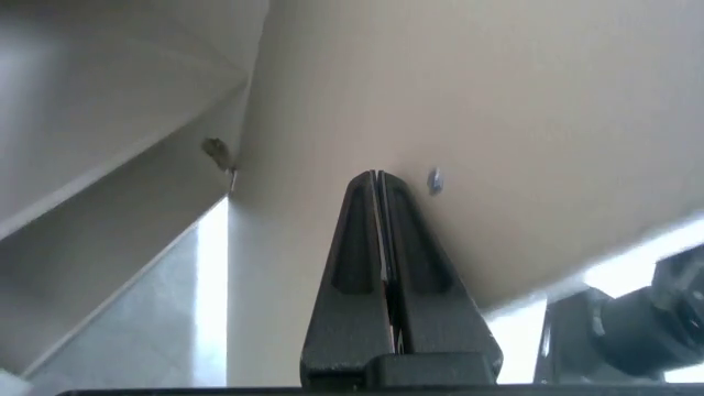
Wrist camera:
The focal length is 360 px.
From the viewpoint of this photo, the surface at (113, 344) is 0.57 meters away.
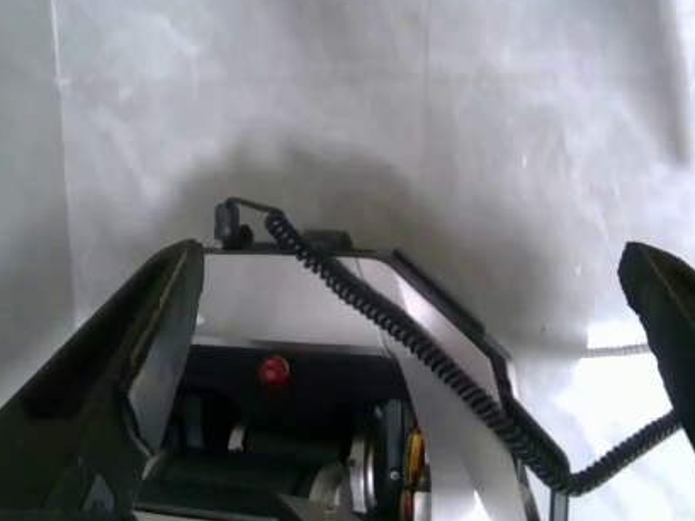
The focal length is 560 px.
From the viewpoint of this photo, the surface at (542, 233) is 0.72 meters away.
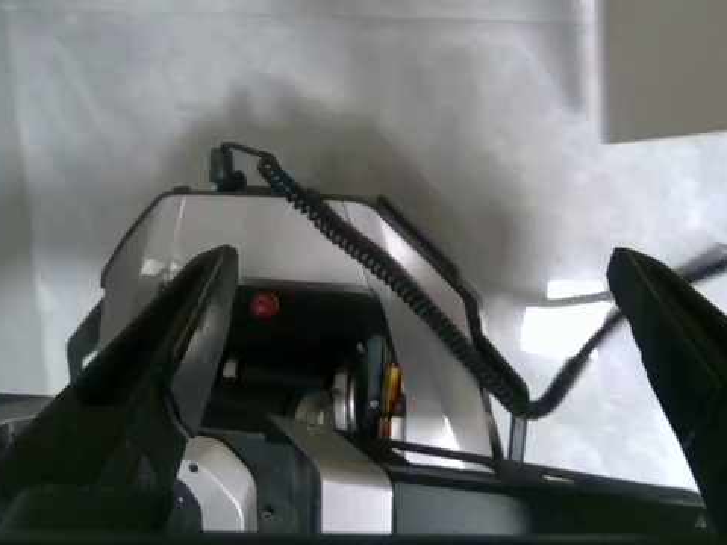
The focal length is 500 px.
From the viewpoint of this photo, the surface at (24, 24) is 0.73 meters away.
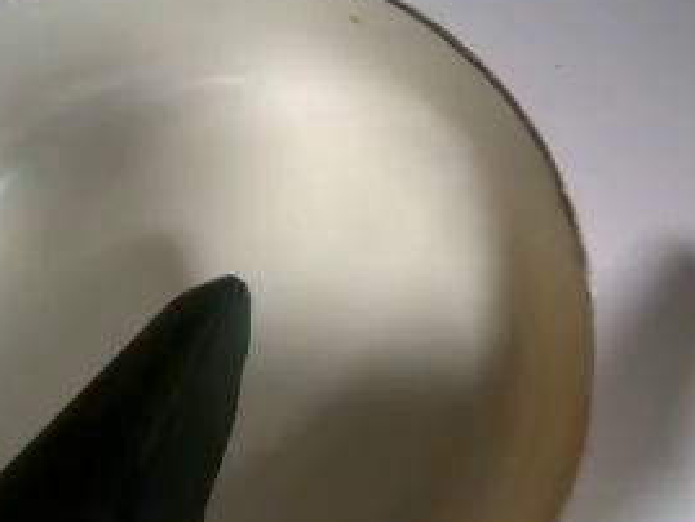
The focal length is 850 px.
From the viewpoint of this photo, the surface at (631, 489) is 0.18 meters away.
